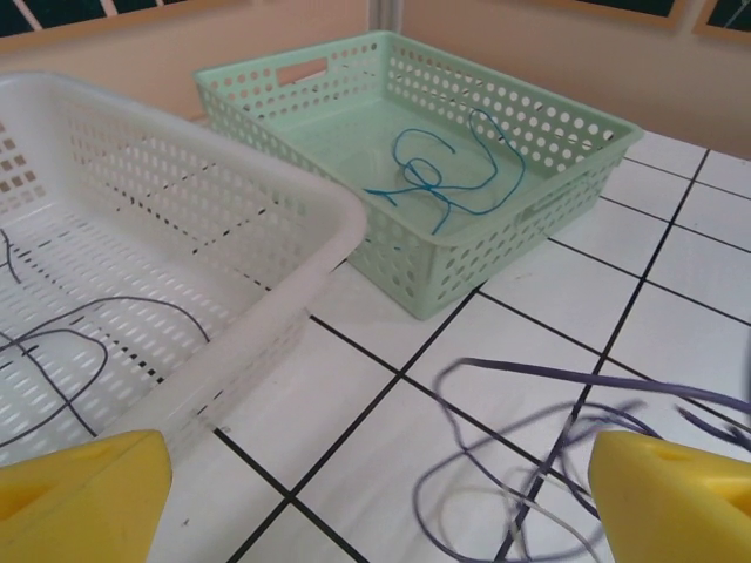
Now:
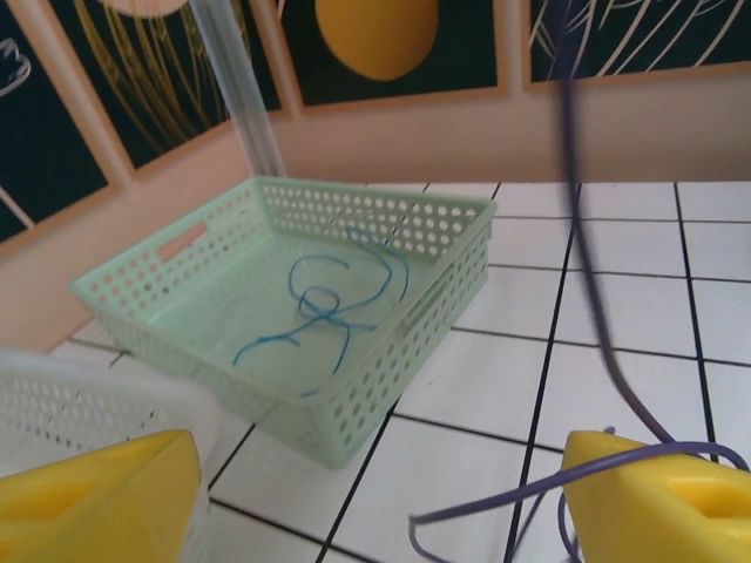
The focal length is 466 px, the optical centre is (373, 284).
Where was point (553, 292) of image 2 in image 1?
[655, 239]
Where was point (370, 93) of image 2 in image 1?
out of view
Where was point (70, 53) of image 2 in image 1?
out of view
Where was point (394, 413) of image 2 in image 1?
[480, 291]
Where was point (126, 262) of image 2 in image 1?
[247, 71]
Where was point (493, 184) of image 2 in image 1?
hidden
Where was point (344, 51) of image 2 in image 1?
out of view
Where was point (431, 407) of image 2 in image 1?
[515, 297]
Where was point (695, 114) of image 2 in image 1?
out of view
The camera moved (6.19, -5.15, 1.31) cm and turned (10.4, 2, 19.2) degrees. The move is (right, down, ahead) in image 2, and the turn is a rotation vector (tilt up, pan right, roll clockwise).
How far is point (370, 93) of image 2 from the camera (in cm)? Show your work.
In image 1: out of view, so can't triangulate
Estimated depth ≈ 68.5 cm
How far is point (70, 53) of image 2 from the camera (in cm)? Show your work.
In image 1: out of view, so can't triangulate
Estimated depth ≈ 53.4 cm
